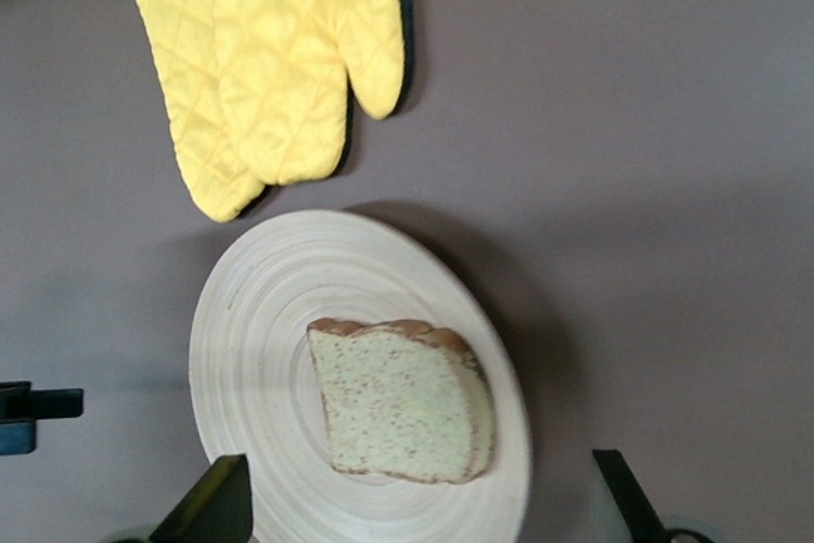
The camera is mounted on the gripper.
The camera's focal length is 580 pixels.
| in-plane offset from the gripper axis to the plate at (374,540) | left by 5.3 centimeters / down by 19.8 centimeters |
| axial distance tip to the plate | 26.4 centimeters |
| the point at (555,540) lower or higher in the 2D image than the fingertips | lower |
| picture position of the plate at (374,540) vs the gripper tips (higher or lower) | lower |
